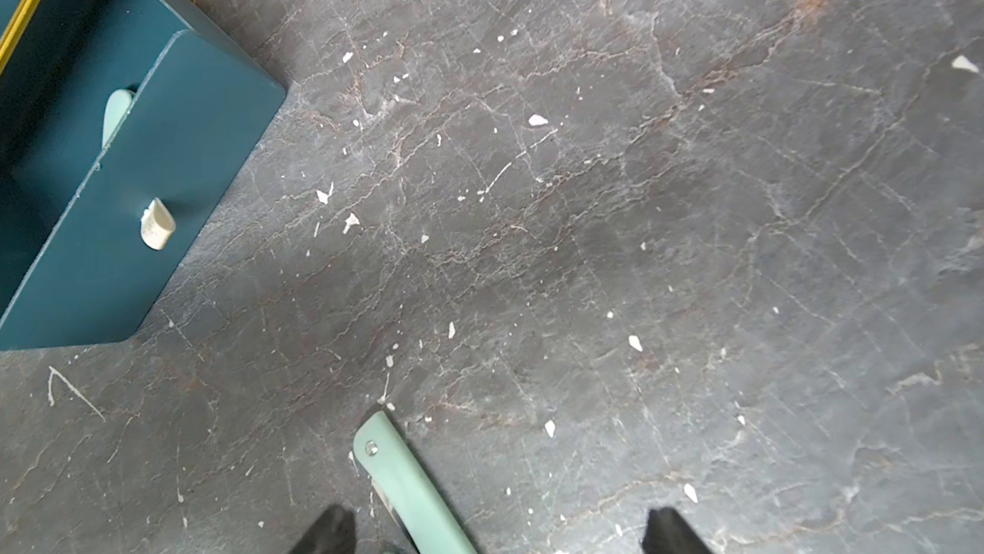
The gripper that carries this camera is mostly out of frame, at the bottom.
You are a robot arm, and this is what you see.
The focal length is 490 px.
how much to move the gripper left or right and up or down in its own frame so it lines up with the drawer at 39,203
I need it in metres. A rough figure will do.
0.33 metres left / 0.04 metres down
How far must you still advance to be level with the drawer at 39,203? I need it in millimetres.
257 millimetres
